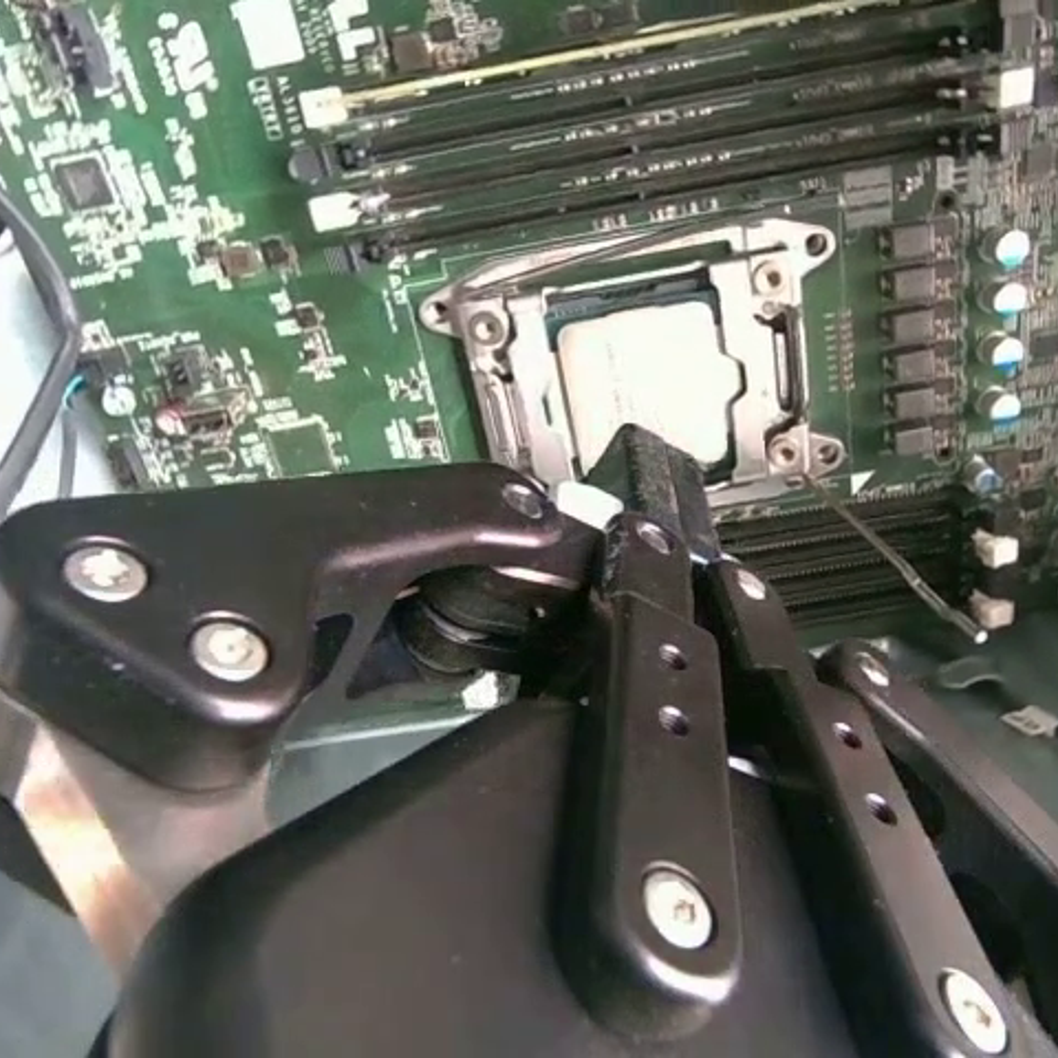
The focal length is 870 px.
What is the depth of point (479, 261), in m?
0.216
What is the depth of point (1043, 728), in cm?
22.8
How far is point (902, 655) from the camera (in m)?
0.268
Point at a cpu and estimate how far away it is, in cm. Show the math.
Location: (644, 375)
Edges: (567, 405), (741, 376)
Apparent size = sqrt((741 - 567)^2 + (405 - 376)^2) = 176 px
True size ≈ 4.5 cm
Distance from the camera = focal length * true size / apparent size = 870 * 4.5 / 176 = 22.2 cm
